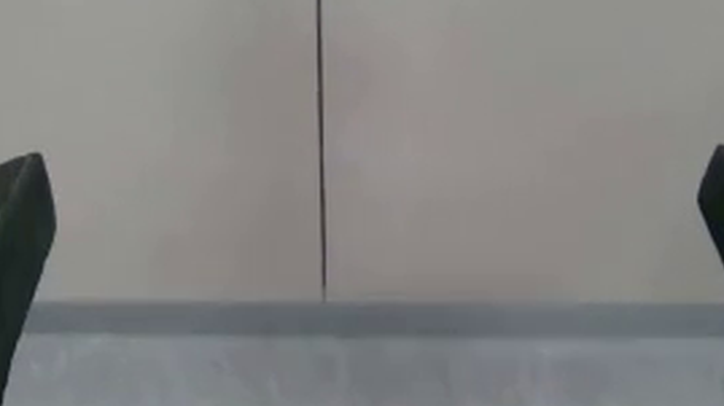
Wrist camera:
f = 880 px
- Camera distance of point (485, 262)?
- 81.6 cm
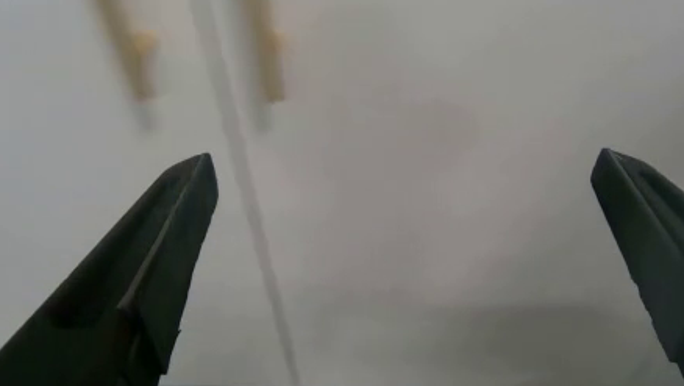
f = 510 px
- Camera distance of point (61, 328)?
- 7.8 cm
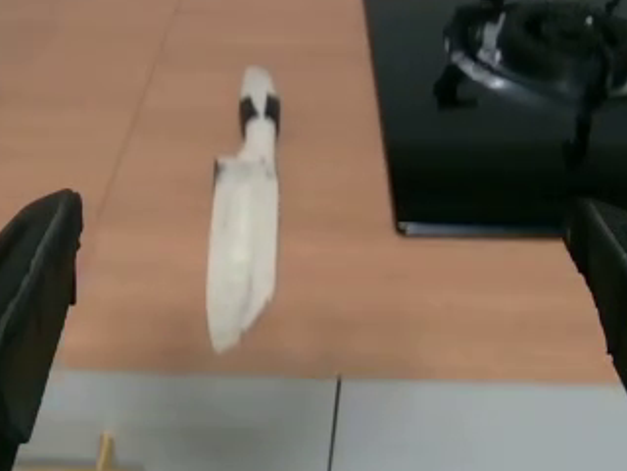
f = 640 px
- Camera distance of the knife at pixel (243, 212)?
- 36.9 cm
